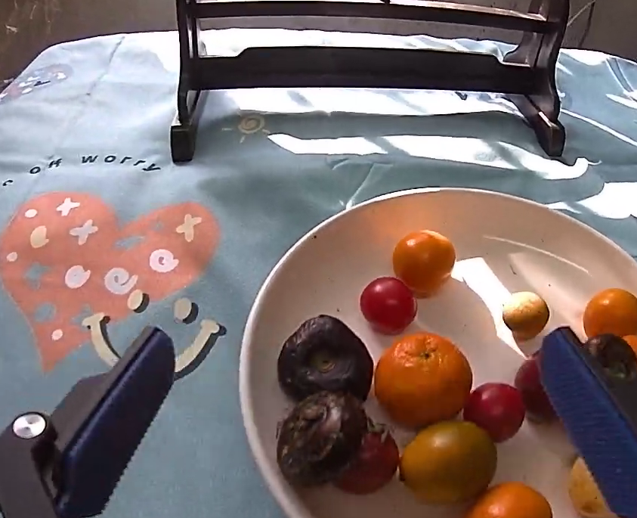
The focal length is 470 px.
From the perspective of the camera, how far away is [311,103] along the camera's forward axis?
0.424m

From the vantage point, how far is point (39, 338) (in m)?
0.232

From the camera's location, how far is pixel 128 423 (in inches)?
3.57

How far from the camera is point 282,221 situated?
1.021 feet

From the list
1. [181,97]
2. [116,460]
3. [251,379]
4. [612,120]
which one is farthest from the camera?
[612,120]

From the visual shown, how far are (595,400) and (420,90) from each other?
425 millimetres

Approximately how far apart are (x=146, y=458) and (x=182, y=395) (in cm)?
4.0

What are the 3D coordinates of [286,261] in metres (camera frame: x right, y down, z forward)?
(-0.017, 0.001, 0.249)

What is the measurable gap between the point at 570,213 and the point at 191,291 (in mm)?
293

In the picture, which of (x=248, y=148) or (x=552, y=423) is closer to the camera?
(x=552, y=423)

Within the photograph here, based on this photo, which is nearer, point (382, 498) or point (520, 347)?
point (382, 498)

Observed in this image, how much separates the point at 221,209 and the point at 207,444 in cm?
16.1

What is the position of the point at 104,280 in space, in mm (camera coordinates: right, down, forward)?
(-132, 17, 267)

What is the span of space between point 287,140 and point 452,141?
14.4 centimetres

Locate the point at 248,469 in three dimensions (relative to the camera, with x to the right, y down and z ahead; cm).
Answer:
(-3.4, 10.1, 20.4)

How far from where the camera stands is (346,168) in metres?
0.349

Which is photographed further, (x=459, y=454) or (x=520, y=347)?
(x=520, y=347)

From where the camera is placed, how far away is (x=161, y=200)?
12.53 inches

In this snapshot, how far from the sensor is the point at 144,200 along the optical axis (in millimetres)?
317

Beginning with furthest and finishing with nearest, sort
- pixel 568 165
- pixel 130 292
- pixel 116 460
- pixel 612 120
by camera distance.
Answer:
pixel 612 120 → pixel 568 165 → pixel 130 292 → pixel 116 460

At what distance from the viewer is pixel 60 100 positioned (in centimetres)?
41.1

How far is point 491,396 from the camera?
7.81 inches

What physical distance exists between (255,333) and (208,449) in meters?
0.064
